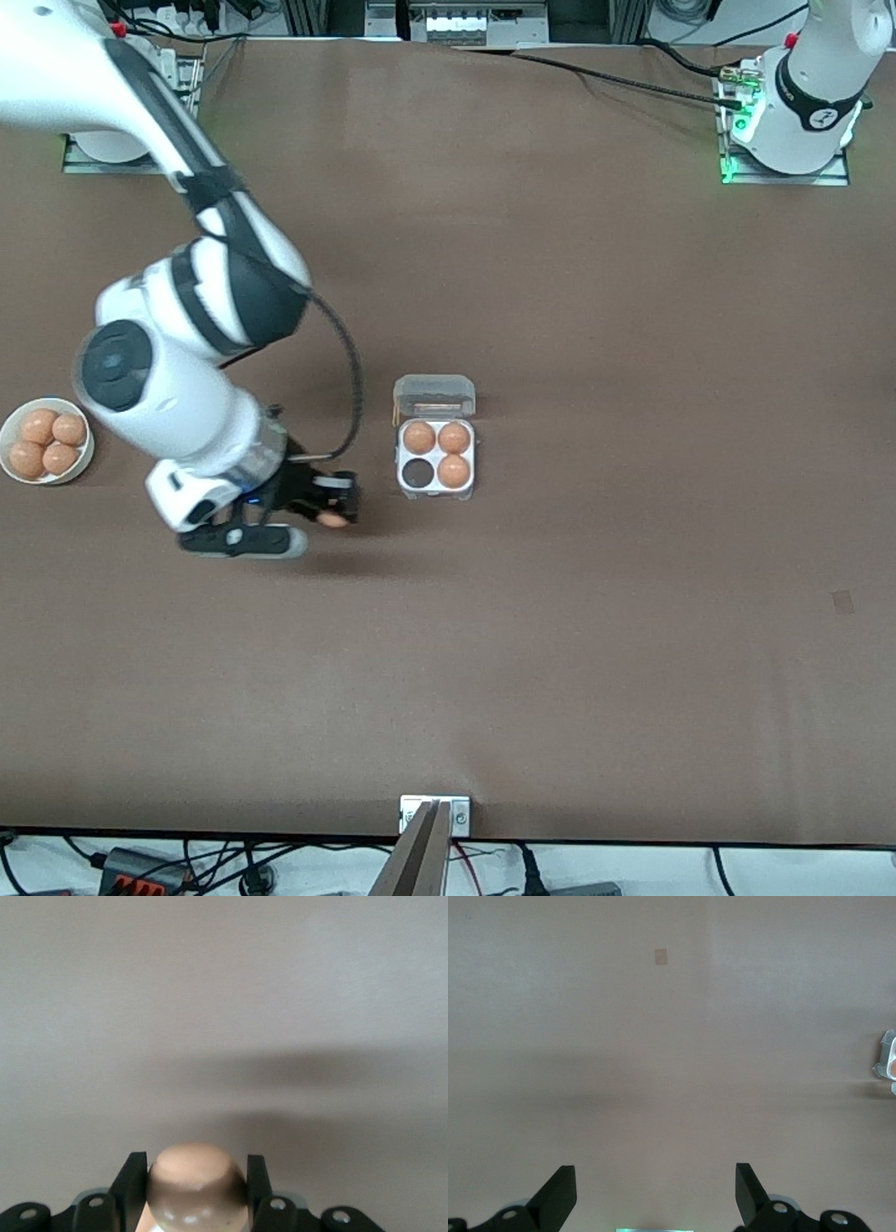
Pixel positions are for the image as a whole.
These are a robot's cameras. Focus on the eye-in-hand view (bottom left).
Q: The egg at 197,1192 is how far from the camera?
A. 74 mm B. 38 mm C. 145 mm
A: C
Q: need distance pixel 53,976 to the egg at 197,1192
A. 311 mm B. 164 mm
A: A
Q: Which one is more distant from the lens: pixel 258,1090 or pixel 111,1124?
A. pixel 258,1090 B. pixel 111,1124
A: B
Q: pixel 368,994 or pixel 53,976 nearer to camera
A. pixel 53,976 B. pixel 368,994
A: B
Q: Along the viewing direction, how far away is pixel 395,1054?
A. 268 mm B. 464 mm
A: A
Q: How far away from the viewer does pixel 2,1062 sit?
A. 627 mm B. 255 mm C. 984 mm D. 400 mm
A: D
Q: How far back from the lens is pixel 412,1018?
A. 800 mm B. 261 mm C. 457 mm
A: B
